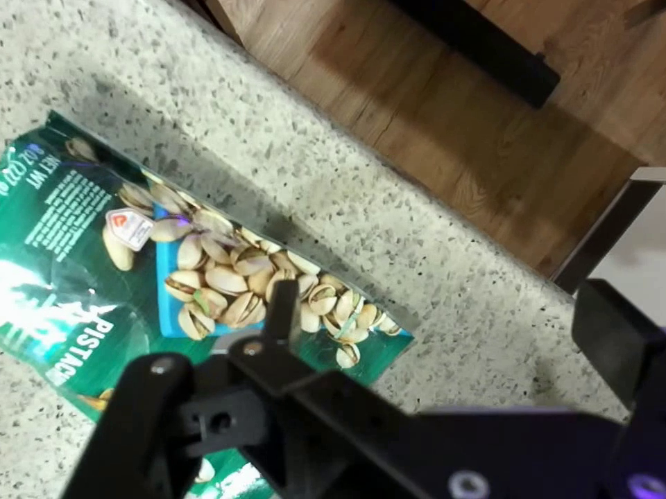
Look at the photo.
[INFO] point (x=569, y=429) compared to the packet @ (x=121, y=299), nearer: Point (x=569, y=429)
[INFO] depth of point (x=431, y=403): 283 millimeters
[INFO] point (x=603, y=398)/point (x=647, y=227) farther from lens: Point (x=647, y=227)
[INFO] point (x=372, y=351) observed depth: 270 millimeters
